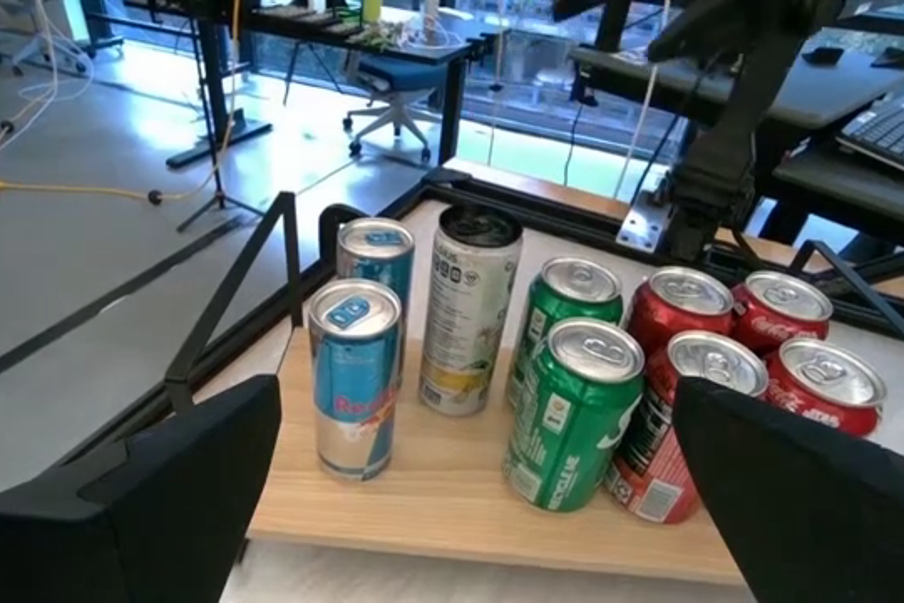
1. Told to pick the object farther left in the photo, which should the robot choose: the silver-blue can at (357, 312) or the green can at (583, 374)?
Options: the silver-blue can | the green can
the silver-blue can
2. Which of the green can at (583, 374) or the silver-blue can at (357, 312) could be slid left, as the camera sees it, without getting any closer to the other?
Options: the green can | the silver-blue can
the silver-blue can
